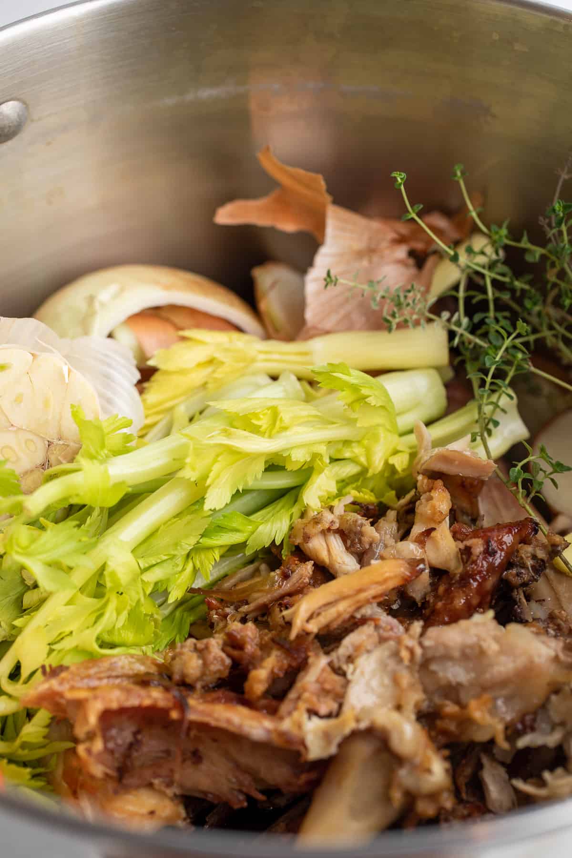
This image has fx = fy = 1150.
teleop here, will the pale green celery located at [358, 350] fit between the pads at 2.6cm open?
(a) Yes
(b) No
(a)
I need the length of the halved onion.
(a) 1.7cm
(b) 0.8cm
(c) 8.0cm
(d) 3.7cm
(c)
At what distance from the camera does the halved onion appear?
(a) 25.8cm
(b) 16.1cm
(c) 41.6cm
(c)
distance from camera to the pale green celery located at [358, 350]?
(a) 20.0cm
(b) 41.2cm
(b)
